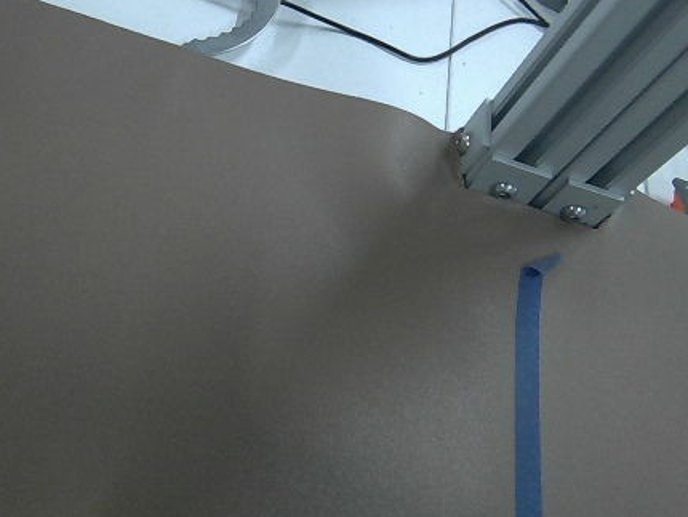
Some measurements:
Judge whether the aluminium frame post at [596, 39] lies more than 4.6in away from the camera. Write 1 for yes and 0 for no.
1
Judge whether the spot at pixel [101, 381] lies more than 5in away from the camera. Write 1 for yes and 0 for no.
1
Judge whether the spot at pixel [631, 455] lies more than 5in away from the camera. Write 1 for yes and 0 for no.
1
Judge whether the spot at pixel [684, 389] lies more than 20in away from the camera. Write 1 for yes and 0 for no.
0
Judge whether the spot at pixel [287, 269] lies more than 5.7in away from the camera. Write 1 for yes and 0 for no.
1
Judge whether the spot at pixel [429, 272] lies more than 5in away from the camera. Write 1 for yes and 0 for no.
1
